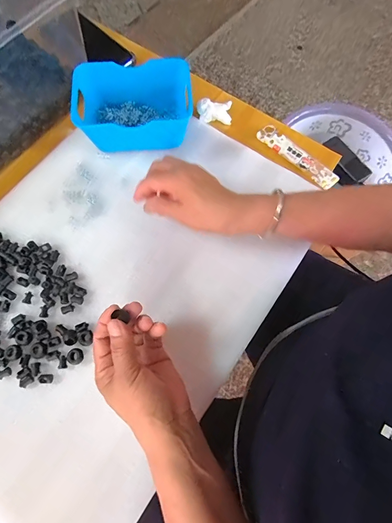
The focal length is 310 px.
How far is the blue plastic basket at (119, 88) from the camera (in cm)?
42.2
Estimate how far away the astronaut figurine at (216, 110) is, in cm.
46.5
